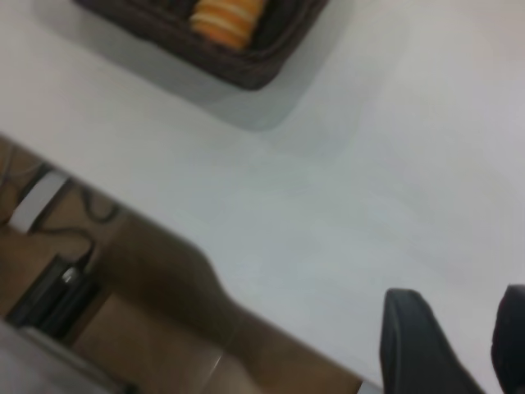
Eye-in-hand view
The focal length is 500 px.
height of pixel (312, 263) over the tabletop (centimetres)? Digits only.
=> 0.0
